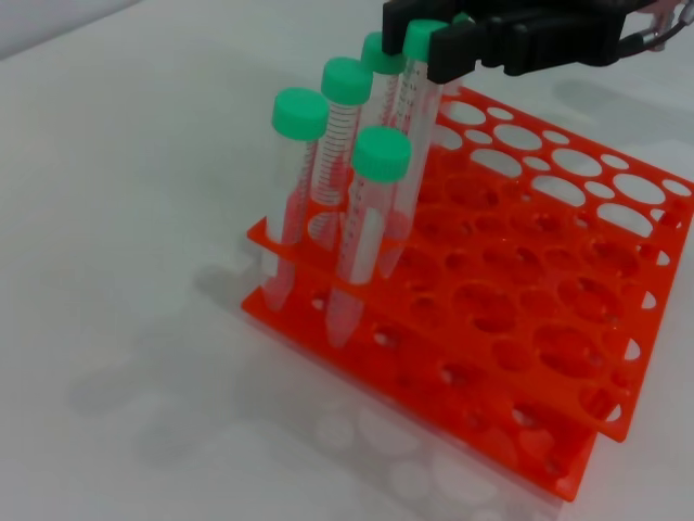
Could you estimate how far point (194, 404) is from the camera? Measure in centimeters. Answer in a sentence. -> Point (194, 404) appears at a camera distance of 28 cm.
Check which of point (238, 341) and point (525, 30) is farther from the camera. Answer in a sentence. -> Of the two, point (238, 341) and point (525, 30), the farther is point (238, 341).
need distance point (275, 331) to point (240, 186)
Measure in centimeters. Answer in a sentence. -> The straight-line distance between point (275, 331) and point (240, 186) is 11 cm.
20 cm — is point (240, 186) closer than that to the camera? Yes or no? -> No.
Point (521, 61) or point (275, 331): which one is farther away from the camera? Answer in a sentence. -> Of point (521, 61) and point (275, 331), the one with the larger depth is point (275, 331).
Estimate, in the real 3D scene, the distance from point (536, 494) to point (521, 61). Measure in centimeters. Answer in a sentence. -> The distance separating point (536, 494) and point (521, 61) is roughly 17 cm.
